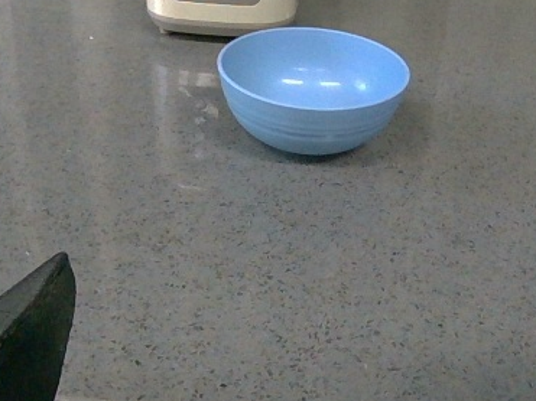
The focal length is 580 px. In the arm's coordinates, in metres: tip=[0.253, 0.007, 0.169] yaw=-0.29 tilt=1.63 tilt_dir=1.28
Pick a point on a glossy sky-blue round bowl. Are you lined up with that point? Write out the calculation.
Glossy sky-blue round bowl: pixel (314, 88)
Where the gripper would land if it went straight down: below the image
Offset right in the image ≈ 0.041 m
Offset up in the image ≈ 0.359 m
Image right, in the arm's axes = (cos(yaw), sin(yaw)) = (cos(-0.29), sin(-0.29)) = (0.958, -0.286)
Image up, in the arm's axes = (-sin(yaw), cos(yaw)) = (0.286, 0.958)
Move = offset right * image right + offset up * image up = 0.041 * (0.958, -0.286) + 0.359 * (0.286, 0.958) = (0.142, 0.332) m
Target = tip + move = (0.253, 0.007) + (0.142, 0.332) = (0.395, 0.339) m
Length of the move = sqrt(0.142^2 + 0.332^2) = 0.361 m
Lined up (within 0.02 m)? 0.361 >= 0.02, so no
